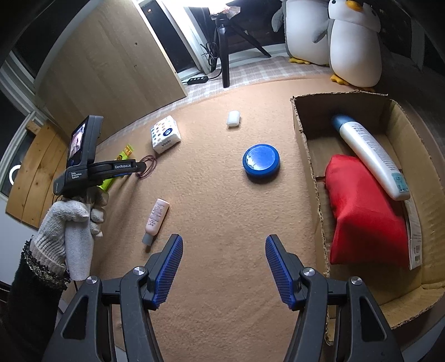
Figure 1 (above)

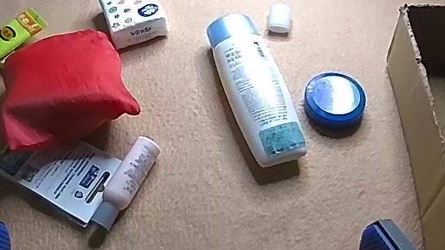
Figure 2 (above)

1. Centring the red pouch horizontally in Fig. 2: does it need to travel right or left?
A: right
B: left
A
